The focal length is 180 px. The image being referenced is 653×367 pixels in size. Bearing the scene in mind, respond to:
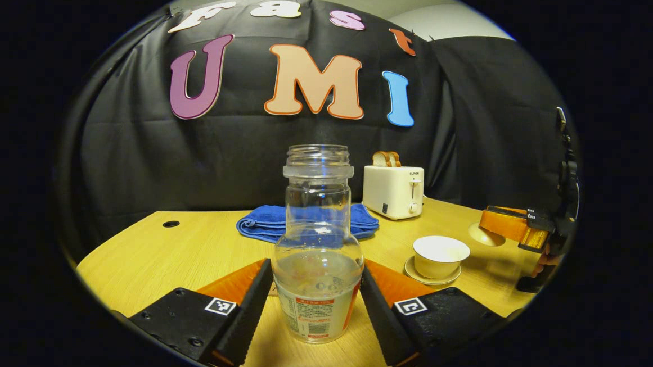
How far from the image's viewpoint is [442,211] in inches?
21.53

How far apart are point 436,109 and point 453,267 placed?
82.7 cm

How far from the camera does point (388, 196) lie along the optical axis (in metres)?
0.476

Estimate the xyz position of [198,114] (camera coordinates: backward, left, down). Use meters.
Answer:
(-0.415, 0.387, -0.243)

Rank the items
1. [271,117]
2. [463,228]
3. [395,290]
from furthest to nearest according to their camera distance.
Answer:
[271,117]
[463,228]
[395,290]

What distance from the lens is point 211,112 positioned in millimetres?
432

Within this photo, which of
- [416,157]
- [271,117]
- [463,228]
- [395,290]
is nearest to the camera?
[395,290]

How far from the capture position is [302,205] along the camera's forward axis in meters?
0.099

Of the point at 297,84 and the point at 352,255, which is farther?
the point at 297,84

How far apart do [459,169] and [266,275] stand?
3.214 feet

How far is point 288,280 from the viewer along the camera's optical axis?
0.095 metres

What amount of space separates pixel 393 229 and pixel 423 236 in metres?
0.080

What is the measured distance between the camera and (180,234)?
0.311 m

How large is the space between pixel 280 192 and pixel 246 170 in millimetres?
129

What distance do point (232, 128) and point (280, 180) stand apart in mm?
237

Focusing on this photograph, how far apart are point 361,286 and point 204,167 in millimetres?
550

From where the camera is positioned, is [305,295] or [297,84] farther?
[297,84]

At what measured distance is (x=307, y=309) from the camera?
0.092 m

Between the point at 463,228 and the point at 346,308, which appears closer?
the point at 346,308

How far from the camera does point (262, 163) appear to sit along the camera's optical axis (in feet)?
1.672

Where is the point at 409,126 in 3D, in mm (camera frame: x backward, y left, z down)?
(-655, -346, -267)

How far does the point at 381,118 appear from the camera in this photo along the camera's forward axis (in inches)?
24.06

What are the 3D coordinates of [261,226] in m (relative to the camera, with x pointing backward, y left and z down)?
(-0.369, 0.143, 0.107)
